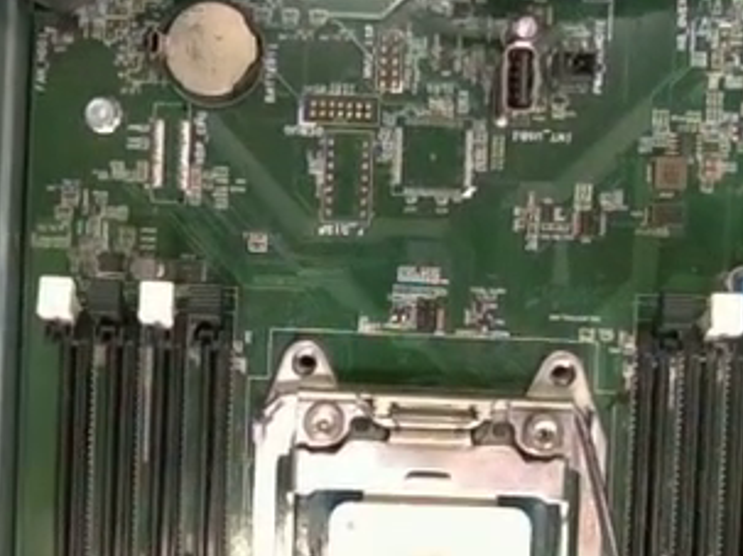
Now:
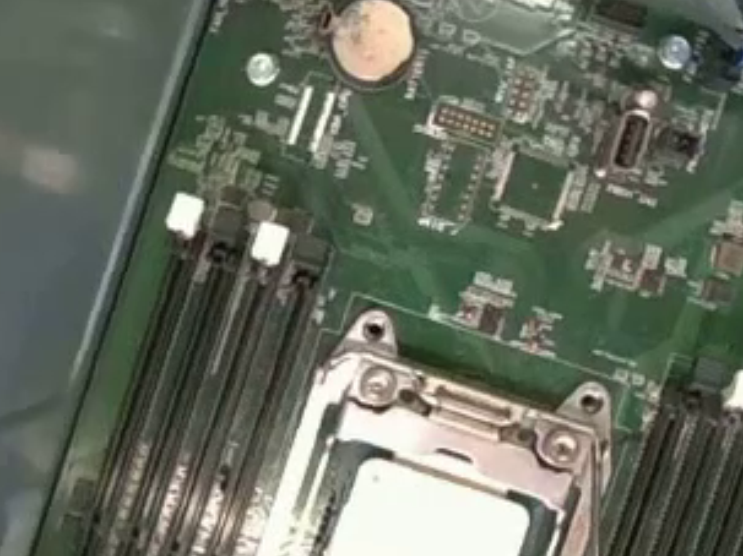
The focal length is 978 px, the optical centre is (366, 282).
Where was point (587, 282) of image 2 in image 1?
[521, 245]
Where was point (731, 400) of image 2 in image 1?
[712, 329]
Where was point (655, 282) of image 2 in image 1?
[595, 224]
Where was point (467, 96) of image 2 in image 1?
[333, 81]
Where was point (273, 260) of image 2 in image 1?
[166, 321]
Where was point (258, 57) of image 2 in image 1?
[95, 104]
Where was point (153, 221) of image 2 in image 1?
[31, 315]
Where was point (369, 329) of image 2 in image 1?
[300, 363]
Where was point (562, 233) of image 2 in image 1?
[479, 200]
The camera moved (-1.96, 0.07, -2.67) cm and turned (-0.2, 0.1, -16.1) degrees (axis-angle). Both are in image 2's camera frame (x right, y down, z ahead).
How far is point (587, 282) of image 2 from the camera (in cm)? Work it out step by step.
In image 1: (521, 245)
Lens distortion: small
Without the rotation = (521, 245) rotated by (0.2, -0.1, 16.1) degrees = (524, 286)
Disparity in x = 524 - 587 = -63 px
Pixels from centre = 524 - 366 = 158 px
Depth = (focal length × move right - pixels from centre × move ahead) / disparity = (978 × (-1.96) - 158 × (-2.67)) / (-63) = (-1916.88 - (-421.86)) / (-63) = -1495.02 / (-63) = 23.7 cm
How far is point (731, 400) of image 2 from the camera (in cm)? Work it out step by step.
In image 1: (712, 329)
Lens distortion: small
Without the rotation = (712, 329) rotated by (0.2, -0.1, 16.1) degrees = (684, 419)
Disparity in x = 684 - 731 = -47 px
Pixels from centre = 684 - 366 = 318 px
Depth = (focal length × move right - pixels from centre × move ahead) / disparity = (978 × (-1.96) - 318 × (-2.67)) / (-47) = (-1916.88 - (-849.06)) / (-47) = -1067.82 / (-47) = 22.7 cm
